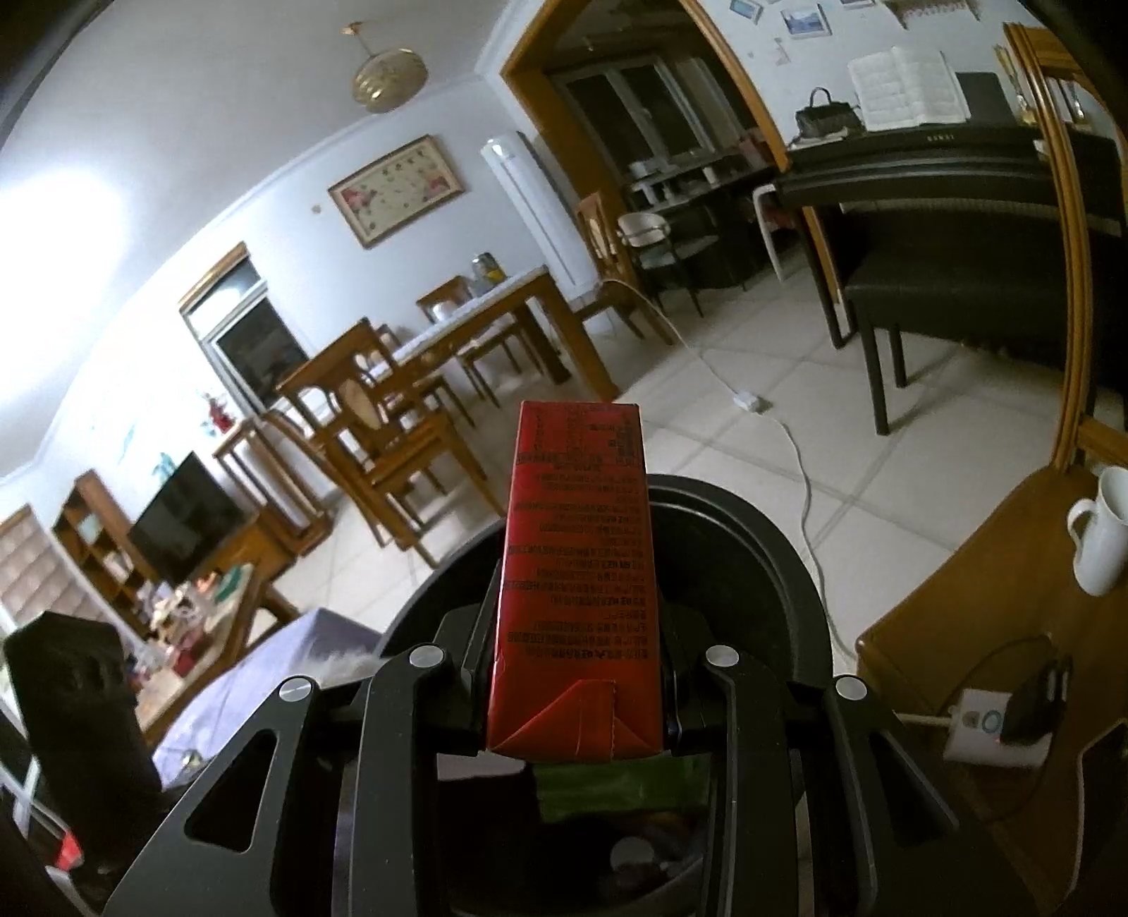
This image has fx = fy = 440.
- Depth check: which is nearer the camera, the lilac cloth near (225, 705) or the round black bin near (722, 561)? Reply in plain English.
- Comparing the lilac cloth near (225, 705) and the round black bin near (722, 561), the smaller distance from the camera belongs to the round black bin.
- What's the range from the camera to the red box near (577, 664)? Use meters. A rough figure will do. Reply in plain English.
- The camera sees the red box near (577, 664) at a depth of 0.08 meters.
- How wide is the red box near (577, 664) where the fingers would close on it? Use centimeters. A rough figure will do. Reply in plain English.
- The red box near (577, 664) is roughly 3 centimeters across.
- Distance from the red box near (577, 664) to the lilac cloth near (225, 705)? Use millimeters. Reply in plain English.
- The distance separating the lilac cloth near (225, 705) and the red box near (577, 664) is roughly 506 millimeters.
